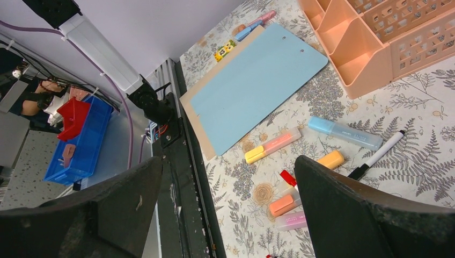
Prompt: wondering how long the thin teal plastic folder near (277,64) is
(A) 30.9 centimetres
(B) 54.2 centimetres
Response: (A)

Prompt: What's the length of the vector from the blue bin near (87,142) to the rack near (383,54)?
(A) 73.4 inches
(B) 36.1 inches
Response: (B)

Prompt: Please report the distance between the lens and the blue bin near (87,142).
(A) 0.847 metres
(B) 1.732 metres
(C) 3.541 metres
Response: (A)

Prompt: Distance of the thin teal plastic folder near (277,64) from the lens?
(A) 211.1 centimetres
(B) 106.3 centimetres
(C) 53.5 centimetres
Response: (C)

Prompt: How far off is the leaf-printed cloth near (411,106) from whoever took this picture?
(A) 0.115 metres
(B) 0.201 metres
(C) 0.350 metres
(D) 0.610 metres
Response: (C)

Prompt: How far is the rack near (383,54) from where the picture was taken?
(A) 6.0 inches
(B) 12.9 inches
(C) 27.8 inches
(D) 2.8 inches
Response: (B)

